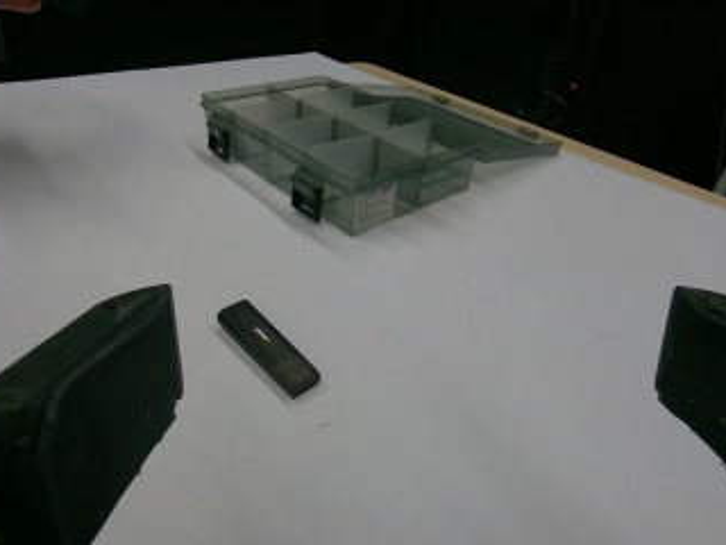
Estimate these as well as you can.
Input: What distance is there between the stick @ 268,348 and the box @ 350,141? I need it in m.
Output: approx 0.174 m
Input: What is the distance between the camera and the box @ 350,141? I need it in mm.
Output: It's 343 mm away.
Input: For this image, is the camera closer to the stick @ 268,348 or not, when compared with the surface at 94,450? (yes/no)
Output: no
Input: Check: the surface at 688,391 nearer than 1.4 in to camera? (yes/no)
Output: no
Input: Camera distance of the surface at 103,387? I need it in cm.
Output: Its depth is about 6.4 cm.
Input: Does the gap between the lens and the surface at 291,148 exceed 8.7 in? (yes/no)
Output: yes
